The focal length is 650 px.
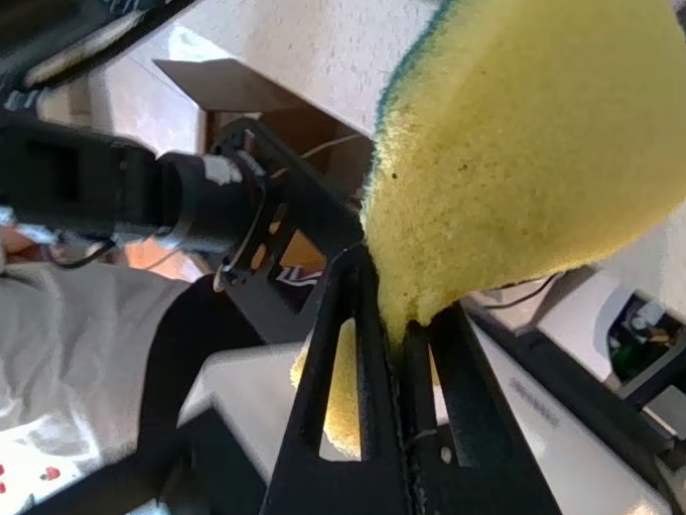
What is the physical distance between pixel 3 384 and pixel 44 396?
8.1 cm

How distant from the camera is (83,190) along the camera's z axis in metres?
0.474

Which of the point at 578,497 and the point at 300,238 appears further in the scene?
the point at 300,238

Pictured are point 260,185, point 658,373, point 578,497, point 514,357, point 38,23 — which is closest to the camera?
point 38,23

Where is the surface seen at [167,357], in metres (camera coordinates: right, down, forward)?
(-0.290, 0.165, 1.062)

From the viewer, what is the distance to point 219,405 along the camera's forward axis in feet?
0.878

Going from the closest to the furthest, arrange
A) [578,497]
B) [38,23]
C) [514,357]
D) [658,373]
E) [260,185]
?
[38,23] → [578,497] → [514,357] → [260,185] → [658,373]

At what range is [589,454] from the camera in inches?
15.74

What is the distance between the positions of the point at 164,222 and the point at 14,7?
1.184ft

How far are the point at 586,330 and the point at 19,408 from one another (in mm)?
980

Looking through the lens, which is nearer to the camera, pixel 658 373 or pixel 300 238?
pixel 300 238

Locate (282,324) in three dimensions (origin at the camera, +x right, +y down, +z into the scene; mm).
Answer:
(-54, 59, 571)

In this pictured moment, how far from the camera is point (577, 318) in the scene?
1145 mm

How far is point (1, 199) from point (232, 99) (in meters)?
1.044

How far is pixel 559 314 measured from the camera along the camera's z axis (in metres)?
1.172

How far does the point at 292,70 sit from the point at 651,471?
1.264ft

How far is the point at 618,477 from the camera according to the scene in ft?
1.281

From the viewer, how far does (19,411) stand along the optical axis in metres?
1.077

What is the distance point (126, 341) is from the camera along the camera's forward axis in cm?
106.1

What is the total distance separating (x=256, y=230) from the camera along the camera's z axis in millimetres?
590

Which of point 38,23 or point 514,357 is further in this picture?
point 514,357

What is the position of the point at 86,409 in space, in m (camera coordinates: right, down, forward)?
(-0.423, 0.251, 1.048)

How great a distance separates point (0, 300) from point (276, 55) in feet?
2.768
